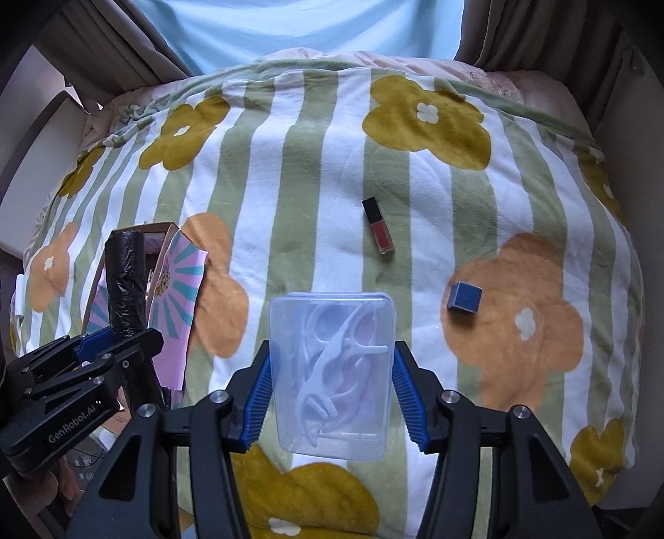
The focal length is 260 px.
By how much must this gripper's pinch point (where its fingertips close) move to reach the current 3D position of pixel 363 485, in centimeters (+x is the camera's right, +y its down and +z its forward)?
(3.6, 20.8, 10.3)

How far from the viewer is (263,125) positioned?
0.42 metres

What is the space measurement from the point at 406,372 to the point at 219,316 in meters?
0.33

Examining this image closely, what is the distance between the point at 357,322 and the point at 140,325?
0.477 feet

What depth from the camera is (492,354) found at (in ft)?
0.96

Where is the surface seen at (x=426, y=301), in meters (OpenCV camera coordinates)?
(0.134, 0.026, 0.343)

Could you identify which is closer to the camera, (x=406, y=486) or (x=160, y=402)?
(x=160, y=402)

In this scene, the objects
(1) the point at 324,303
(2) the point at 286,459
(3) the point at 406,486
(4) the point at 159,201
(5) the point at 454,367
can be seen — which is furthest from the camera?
(4) the point at 159,201

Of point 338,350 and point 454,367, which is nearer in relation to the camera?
point 338,350

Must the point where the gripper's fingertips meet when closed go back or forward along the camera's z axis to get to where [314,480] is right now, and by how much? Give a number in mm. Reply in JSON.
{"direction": "forward", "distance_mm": 115}

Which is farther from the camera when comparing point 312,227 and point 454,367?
point 312,227

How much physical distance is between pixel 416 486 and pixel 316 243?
0.37 m

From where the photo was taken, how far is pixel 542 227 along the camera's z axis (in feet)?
0.95

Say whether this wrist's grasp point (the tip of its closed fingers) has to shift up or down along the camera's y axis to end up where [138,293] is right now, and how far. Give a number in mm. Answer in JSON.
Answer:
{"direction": "up", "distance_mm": 29}

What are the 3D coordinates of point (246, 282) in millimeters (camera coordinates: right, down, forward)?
(-133, -1, 377)

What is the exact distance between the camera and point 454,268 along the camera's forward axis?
0.34 metres

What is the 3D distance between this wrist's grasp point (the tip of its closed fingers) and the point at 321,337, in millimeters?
18

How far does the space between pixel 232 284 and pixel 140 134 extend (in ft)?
2.21

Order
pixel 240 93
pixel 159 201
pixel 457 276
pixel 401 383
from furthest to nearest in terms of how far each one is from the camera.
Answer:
pixel 240 93, pixel 159 201, pixel 457 276, pixel 401 383

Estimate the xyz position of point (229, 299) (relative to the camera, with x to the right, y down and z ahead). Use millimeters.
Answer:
(-157, 26, 366)

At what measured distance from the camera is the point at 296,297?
0.12 m

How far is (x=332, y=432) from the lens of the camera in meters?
0.11

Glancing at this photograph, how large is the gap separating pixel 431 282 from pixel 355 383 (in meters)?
0.27

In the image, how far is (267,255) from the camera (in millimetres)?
384

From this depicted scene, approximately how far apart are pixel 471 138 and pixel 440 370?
398 millimetres

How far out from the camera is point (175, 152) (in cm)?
43.6

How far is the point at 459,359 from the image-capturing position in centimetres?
30.6
